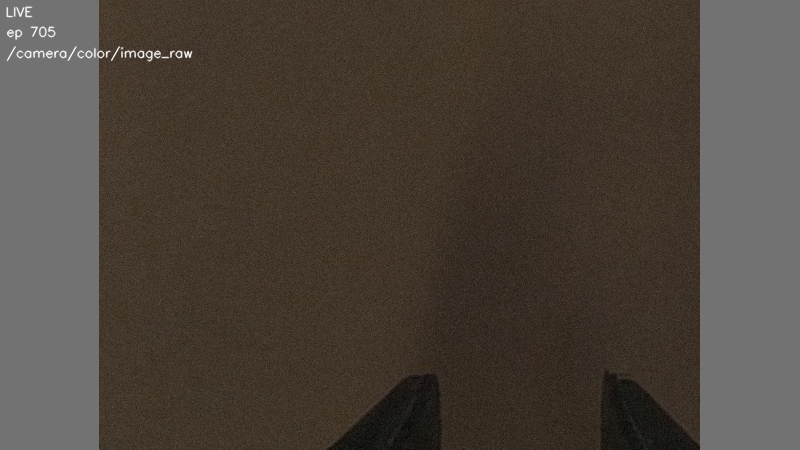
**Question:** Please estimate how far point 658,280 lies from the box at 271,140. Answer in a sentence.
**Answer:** The actual distance between point 658,280 and the box at 271,140 is close to 9.9 cm.

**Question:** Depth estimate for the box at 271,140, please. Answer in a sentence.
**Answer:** In this image, the depth of the box at 271,140 is roughly 22.4 cm.

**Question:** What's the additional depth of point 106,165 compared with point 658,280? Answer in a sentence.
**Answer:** Subtracting the depth of point 658,280 from that of point 106,165 gives 3.4 cm.

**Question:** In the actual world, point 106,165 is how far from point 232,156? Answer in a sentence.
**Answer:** The vector from point 106,165 to point 232,156 has a length of 3.2 cm.

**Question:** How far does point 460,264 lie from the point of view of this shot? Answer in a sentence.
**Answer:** The image puts point 460,264 at a depth of 20.9 cm.

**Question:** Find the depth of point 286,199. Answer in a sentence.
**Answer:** Looking through the camera, point 286,199 is about 22.1 cm away.

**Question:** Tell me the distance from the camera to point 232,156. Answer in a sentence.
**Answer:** From the lens, point 232,156 is about 22.5 cm away.

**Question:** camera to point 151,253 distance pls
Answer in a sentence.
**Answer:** The z-distance from the camera to point 151,253 is 22.6 cm.

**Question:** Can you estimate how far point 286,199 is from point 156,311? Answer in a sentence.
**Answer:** The distance of point 156,311 from point 286,199 is about 4.2 cm.

